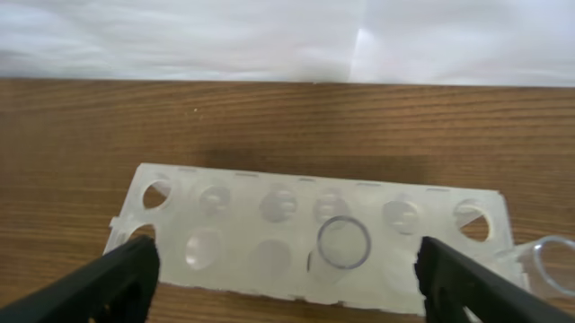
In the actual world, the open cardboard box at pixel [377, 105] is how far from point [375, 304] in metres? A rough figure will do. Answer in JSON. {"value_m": null}
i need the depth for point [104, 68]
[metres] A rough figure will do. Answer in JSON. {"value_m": 0.30}
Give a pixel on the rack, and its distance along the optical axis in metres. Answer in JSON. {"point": [270, 237], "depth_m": 0.14}
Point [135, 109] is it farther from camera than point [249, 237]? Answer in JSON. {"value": true}
